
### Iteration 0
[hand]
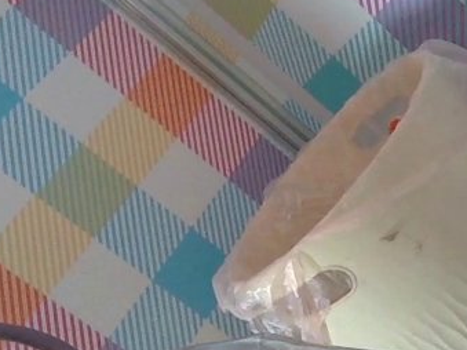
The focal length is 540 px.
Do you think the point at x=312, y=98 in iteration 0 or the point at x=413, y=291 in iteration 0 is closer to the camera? The point at x=413, y=291 in iteration 0.
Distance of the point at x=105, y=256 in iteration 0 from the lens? 67.7 cm.

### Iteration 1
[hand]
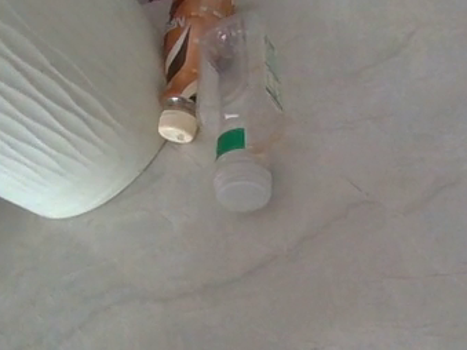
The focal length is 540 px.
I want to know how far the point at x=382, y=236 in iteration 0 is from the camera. 36.5 cm.
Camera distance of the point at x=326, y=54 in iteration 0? 65.2 cm.
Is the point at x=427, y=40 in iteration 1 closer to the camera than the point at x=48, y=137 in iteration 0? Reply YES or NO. YES.
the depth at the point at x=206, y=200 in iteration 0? 74.0 cm.
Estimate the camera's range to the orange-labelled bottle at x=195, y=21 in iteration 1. 48.9 cm.
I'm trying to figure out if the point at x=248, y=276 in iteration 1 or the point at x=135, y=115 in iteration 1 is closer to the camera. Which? The point at x=248, y=276 in iteration 1.
